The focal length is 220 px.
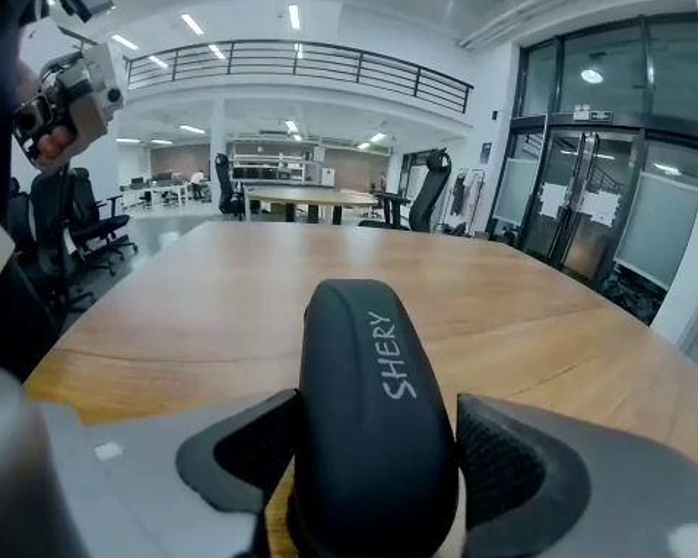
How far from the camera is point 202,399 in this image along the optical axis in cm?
11.7

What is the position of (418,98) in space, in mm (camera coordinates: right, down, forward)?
(1286, -3669, 3620)

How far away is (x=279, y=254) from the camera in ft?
1.163

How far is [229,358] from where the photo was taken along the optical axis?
15.2 centimetres

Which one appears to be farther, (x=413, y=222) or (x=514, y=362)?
(x=413, y=222)

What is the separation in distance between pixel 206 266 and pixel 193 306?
0.106 meters

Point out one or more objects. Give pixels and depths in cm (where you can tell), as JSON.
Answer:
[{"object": "desk", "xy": [208, 301], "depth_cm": 21.6}, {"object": "glasses case", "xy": [368, 390]}]

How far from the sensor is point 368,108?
3751 millimetres

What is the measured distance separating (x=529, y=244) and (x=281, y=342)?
4287 millimetres

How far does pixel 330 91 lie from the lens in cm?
355.4

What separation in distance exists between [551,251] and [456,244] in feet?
11.487

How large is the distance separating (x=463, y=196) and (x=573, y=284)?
463.6 centimetres

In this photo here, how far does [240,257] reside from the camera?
332mm

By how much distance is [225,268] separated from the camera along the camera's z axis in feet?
0.961

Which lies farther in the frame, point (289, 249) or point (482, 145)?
point (482, 145)

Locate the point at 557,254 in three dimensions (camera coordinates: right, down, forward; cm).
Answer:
(313.9, -40.8, 249.8)

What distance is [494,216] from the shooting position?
3864mm

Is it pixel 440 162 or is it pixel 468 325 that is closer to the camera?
pixel 468 325
